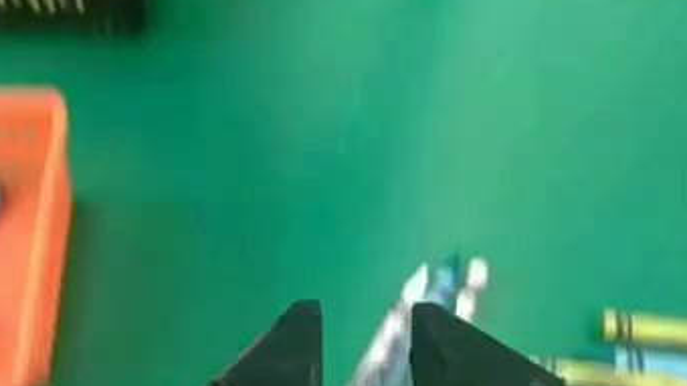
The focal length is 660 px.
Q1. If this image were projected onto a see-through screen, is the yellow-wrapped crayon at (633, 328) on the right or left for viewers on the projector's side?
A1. right

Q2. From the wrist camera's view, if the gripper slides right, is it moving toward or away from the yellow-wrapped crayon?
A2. toward

